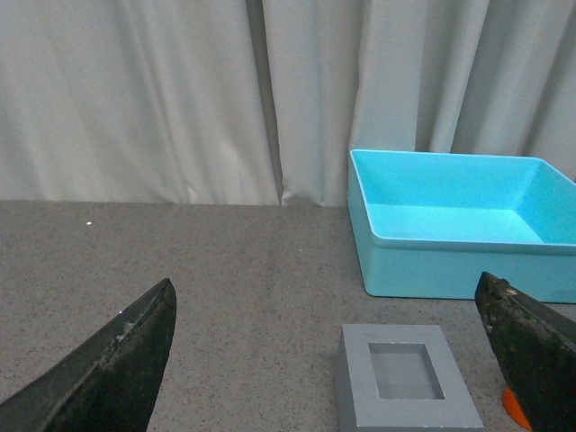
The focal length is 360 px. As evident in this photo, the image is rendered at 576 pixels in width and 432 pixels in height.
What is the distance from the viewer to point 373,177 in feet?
2.022

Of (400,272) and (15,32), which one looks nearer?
(400,272)

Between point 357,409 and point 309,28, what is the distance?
0.450 m

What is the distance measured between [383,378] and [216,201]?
0.432 meters

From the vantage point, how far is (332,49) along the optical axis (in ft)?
1.663

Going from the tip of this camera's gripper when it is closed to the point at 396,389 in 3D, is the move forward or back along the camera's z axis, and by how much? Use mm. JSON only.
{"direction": "forward", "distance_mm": 184}

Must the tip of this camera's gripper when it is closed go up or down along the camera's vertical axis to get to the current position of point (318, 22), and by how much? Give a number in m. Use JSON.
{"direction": "up", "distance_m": 0.286}

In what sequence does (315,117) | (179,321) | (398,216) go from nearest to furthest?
(179,321), (315,117), (398,216)

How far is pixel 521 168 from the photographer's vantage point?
60.7cm

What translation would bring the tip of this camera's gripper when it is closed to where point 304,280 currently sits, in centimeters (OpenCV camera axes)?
(1.2, 6.0, 37.9)

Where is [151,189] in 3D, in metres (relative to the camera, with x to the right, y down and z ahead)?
(-0.234, -0.055, 0.615)

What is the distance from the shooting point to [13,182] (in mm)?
609

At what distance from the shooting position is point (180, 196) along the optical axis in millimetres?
629

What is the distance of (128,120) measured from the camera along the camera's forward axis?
55.4 cm

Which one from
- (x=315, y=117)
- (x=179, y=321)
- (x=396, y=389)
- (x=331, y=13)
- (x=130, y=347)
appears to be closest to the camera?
(x=130, y=347)

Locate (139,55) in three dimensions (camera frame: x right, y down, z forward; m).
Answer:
(-0.211, -0.236, 0.506)

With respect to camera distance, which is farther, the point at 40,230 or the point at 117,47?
the point at 40,230

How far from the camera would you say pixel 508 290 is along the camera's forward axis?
87 mm

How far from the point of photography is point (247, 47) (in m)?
0.491

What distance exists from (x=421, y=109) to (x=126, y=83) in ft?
1.484

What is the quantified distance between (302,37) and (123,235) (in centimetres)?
39.0

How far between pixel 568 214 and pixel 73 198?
798mm

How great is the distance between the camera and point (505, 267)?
416mm

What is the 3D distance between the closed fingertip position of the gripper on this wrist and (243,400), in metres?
0.288

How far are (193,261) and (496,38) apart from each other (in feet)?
1.781

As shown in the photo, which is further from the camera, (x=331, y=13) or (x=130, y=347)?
(x=331, y=13)

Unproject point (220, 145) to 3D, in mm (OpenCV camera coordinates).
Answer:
(-110, -124, 584)
